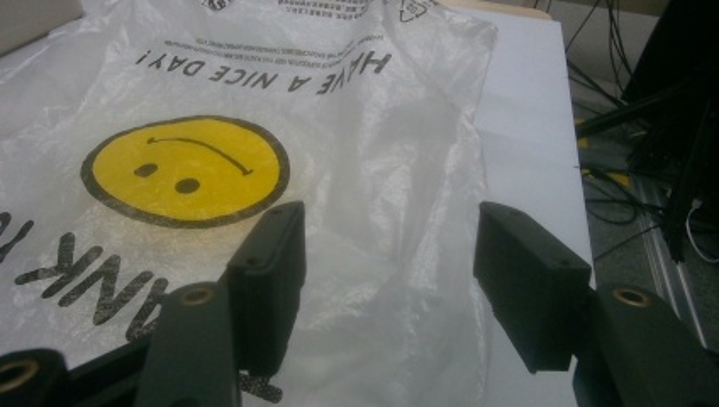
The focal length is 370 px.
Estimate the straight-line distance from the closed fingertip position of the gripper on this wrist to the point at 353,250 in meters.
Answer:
0.081

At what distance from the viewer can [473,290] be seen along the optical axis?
180mm

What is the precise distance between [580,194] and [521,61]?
173 millimetres

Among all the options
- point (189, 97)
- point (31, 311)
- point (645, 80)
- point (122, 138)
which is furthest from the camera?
point (645, 80)

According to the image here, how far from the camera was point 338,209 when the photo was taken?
0.660ft

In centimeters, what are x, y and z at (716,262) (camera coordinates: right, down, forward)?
(100.0, 15.8, 102.1)

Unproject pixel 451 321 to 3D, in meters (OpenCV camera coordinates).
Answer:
(0.044, 0.054, 0.171)

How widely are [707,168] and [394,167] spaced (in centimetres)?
130.4

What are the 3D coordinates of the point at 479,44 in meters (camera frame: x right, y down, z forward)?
(0.094, -0.124, 0.284)

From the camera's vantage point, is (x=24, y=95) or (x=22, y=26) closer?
(x=24, y=95)

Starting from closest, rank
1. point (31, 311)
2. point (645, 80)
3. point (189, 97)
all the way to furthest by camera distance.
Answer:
point (31, 311) < point (189, 97) < point (645, 80)

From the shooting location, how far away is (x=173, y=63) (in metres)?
0.312

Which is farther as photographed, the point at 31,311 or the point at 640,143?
the point at 640,143

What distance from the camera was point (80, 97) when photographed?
0.911 ft

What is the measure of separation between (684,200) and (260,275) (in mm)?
1358

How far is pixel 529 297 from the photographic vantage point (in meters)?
0.077

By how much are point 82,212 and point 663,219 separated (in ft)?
4.464

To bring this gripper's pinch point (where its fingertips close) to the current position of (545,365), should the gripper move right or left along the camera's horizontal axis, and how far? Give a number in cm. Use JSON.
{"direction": "right", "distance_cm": 2.9}

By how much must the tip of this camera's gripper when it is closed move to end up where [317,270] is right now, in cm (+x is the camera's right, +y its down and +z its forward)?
(-2.9, 2.4, 7.1)

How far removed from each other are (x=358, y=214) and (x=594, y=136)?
146.5 centimetres

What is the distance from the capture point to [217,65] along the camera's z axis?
301 mm

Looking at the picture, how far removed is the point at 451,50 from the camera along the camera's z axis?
283mm

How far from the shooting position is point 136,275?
17.7 cm

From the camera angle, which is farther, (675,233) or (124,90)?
(675,233)

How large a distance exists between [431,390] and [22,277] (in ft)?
0.659

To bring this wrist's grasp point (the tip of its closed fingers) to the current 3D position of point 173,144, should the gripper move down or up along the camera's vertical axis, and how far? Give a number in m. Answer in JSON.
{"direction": "up", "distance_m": 0.046}

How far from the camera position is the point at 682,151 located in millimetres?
1134
